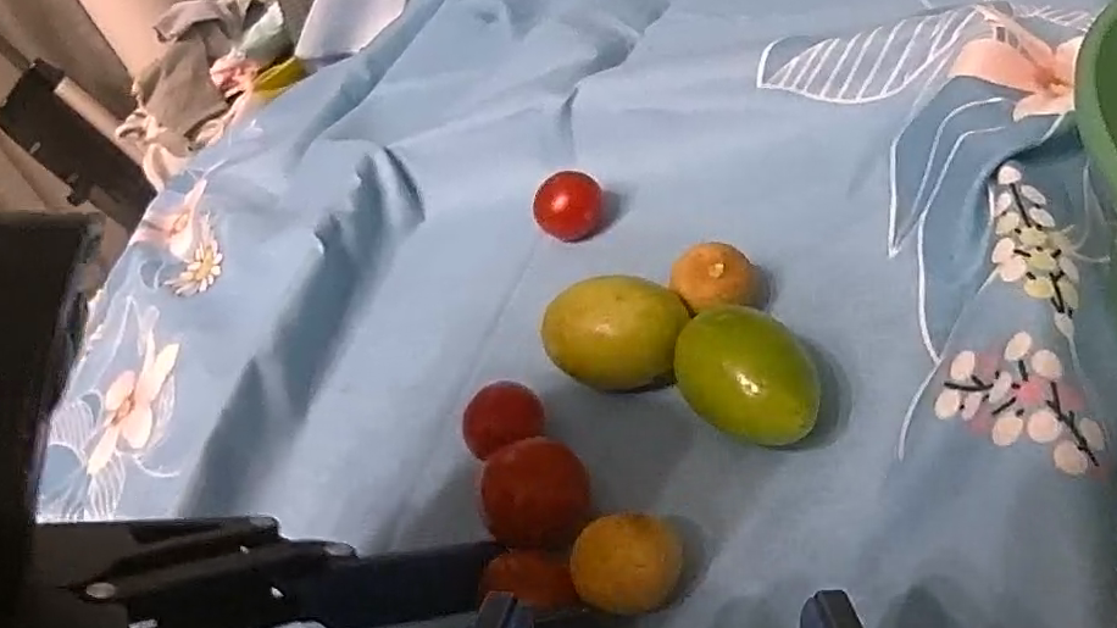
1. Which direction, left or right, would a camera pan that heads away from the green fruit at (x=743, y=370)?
left
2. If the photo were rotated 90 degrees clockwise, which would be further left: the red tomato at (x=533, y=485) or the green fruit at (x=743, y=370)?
the red tomato
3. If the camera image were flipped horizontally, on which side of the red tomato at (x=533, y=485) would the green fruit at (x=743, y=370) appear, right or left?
left
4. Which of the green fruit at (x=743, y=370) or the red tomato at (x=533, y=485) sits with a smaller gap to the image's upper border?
the green fruit
